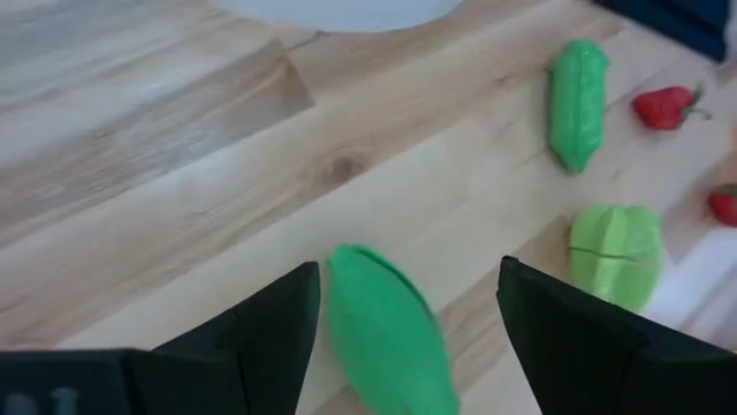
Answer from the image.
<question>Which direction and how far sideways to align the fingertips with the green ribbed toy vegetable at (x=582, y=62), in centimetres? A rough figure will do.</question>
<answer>Right by 12 cm.</answer>
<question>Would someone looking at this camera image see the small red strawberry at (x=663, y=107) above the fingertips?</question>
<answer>Yes.</answer>
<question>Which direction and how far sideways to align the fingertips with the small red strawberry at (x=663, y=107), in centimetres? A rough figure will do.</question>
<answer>Right by 20 cm.</answer>
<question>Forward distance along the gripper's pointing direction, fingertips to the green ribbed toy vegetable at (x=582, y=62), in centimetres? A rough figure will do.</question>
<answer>Approximately 16 cm.</answer>
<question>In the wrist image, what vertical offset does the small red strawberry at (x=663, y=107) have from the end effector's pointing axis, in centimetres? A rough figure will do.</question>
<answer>Up by 3 cm.</answer>
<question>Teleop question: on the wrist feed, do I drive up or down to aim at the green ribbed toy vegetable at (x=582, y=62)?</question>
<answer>Up.</answer>
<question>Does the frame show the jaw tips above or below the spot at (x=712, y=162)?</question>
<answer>Below.</answer>
